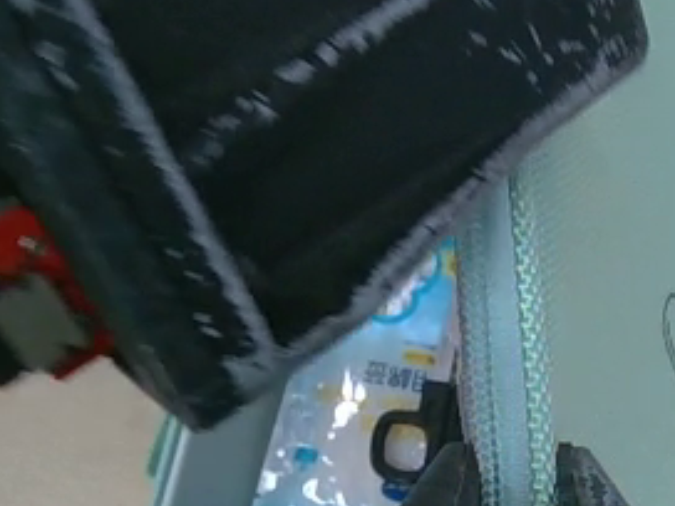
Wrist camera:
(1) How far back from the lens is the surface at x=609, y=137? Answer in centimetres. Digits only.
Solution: 18.2
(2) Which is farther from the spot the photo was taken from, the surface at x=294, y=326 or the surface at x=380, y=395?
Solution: surface at x=380, y=395
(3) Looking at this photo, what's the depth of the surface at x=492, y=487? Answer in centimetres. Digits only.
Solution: 12.1
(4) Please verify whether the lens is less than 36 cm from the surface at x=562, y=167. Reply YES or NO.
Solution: YES
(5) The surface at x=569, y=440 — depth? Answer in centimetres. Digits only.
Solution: 14.0
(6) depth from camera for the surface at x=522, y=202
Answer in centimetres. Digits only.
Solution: 14.1
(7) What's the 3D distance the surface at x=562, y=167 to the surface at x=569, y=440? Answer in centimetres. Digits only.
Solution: 4.5
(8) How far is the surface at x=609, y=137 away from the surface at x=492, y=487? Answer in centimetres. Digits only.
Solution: 8.6
